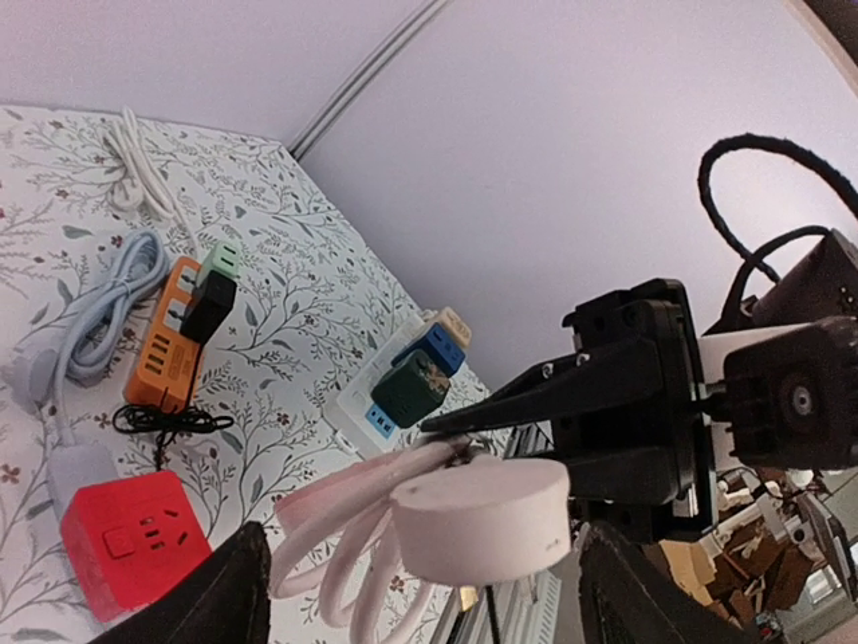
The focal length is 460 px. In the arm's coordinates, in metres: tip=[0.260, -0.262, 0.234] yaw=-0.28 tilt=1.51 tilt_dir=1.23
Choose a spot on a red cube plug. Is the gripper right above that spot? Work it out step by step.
Red cube plug: at (132, 533)
Where the gripper would land: (426, 552)
Error right in the image: about -0.041 m
Error up in the image: about 0.037 m
Image right, in the arm's axes = (cos(yaw), sin(yaw)) = (cos(-0.28), sin(-0.28)) = (0.961, -0.276)
Image up, in the arm's axes = (-sin(yaw), cos(yaw)) = (0.276, 0.961)
Move = error right * image right + error up * image up = -0.041 * (0.961, -0.276) + 0.037 * (0.276, 0.961) = (-0.029, 0.047) m
Goal = tip + move = (0.260, -0.262) + (-0.029, 0.047) = (0.231, -0.215) m
Distance to move = sqrt((-0.029)^2 + 0.047^2) = 0.055 m
Lined up (within 0.02 m)? 0.055 >= 0.02, so no
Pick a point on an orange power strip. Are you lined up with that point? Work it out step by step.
Orange power strip: at (158, 383)
Where the gripper would land: (426, 552)
Error right in the image: about -0.068 m
Error up in the image: about 0.171 m
Image right, in the arm's axes = (cos(yaw), sin(yaw)) = (cos(-0.28), sin(-0.28)) = (0.961, -0.276)
Image up, in the arm's axes = (-sin(yaw), cos(yaw)) = (0.276, 0.961)
Move = error right * image right + error up * image up = -0.068 * (0.961, -0.276) + 0.171 * (0.276, 0.961) = (-0.018, 0.183) m
Goal = tip + move = (0.260, -0.262) + (-0.018, 0.183) = (0.242, -0.079) m
Distance to move = sqrt((-0.018)^2 + 0.183^2) = 0.184 m
Lined up (within 0.02 m)? 0.184 >= 0.02, so no
